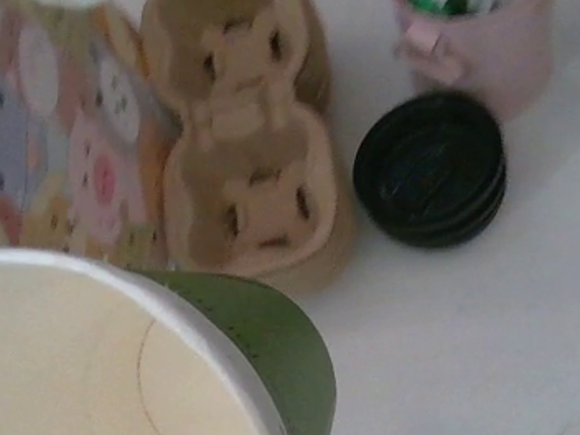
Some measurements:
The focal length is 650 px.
Quick check: the black lid @ 430,162 wider than 5 centimetres?
Options: Yes | No
Yes
Estimate the camera's range to the black lid @ 430,162.
Options: 22 centimetres | 74 centimetres | 40 centimetres
40 centimetres
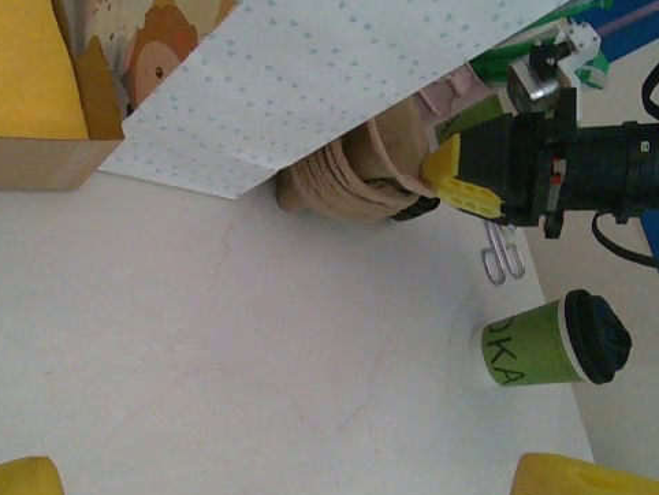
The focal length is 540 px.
Quick check: the green-sided paper cup @ 572,339 wider than 10 centimetres?
Options: Yes | No
No
Estimate the camera's range to the green-sided paper cup @ 572,339.
Options: 7 centimetres | 47 centimetres | 25 centimetres | 13 centimetres
47 centimetres
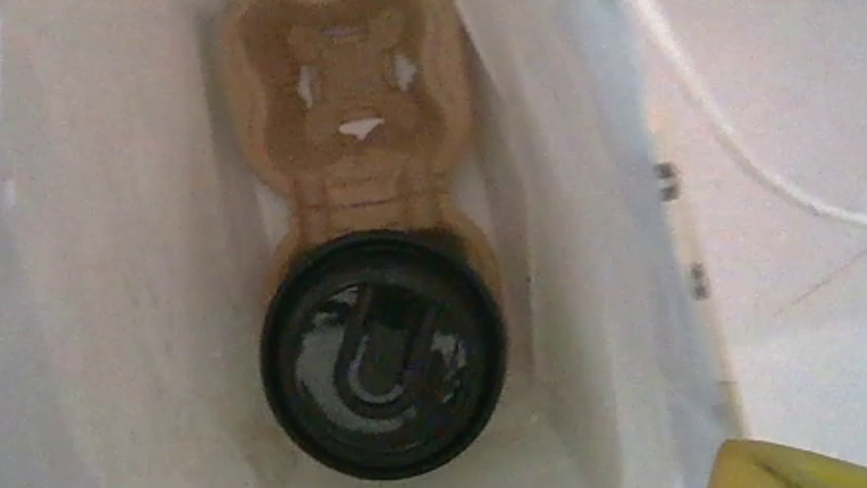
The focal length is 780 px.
Estimate the camera's range to the black lid @ 382,336.
Options: 38 centimetres | 19 centimetres | 27 centimetres | 13 centimetres
27 centimetres
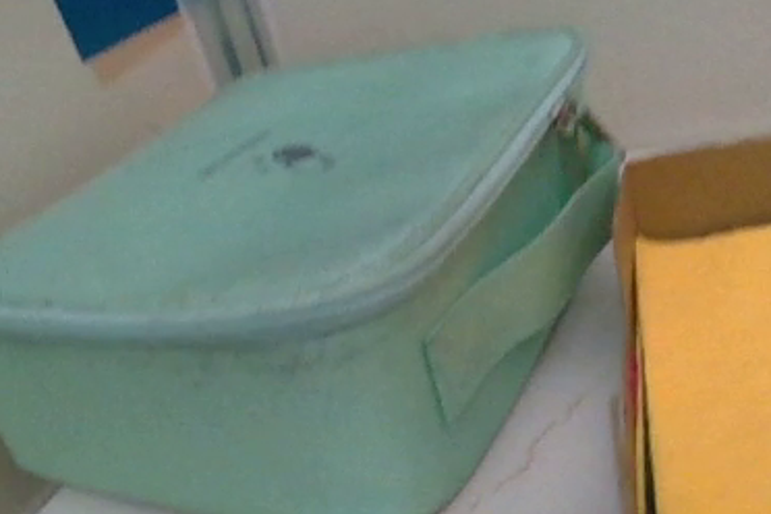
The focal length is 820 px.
Estimate the camera's range to the mint zip case @ 280,324.
Options: 23 centimetres | 12 centimetres
23 centimetres
